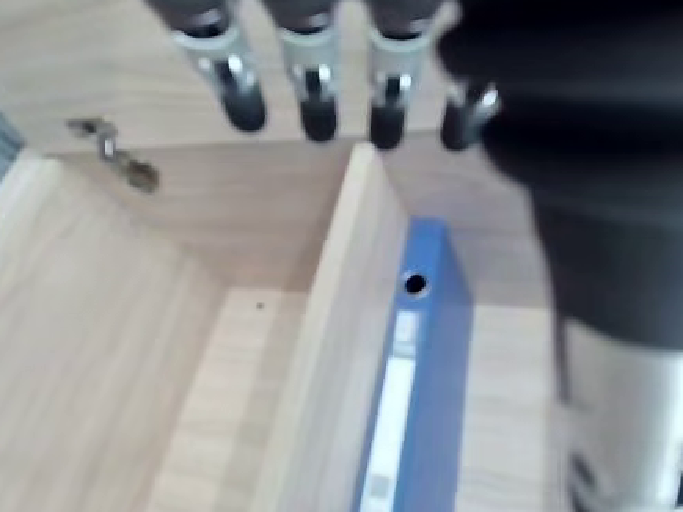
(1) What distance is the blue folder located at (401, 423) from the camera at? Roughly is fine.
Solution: Depth: 16 inches.
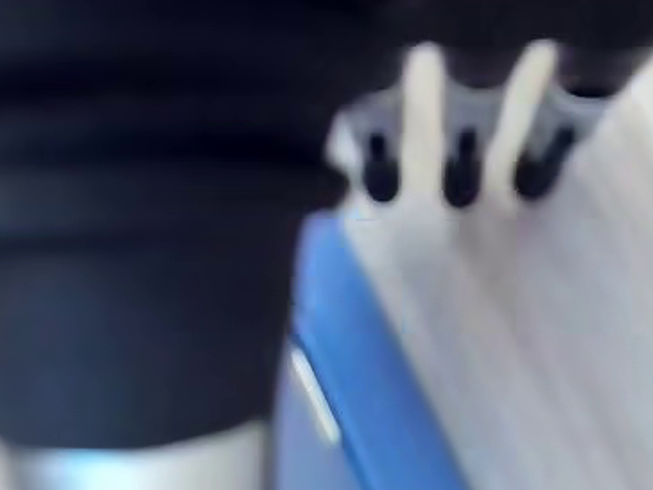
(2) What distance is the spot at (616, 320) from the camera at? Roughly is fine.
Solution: Depth: 6 inches.
